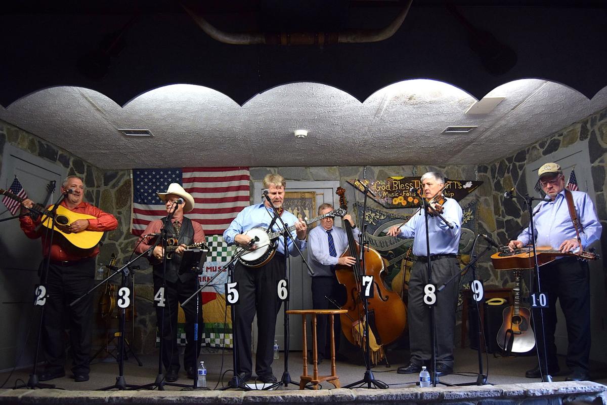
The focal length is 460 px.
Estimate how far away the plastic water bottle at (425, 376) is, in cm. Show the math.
Edge pixels: (424, 366), (425, 387)
Actual size across the line of sight ≈ 16.3 cm
Size in pixels = √((425 − 424)² + (387 − 366)²) = 21 px
Distance = focal length × actual size ÷ size in pixels = 460 × 16.3 ÷ 21 = 357.0 cm
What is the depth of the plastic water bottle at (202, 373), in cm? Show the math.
Edge pixels: (201, 360), (201, 388)
Actual size across the line of sight ≈ 22.3 cm
Size in pixels = 388 − 360 = 28 px
Distance = focal length × actual size ÷ size in pixels = 460 × 22.3 ÷ 28 = 366.4 cm
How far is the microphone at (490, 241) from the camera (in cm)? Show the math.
Edge pixels: (480, 233), (499, 249)
Actual size across the line of sight ≈ 19.9 cm
Size in pixels = √((499 − 480)² + (249 − 233)²) = 25 px
Distance = focal length × actual size ÷ size in pixels = 460 × 19.9 ÷ 25 = 366.2 cm
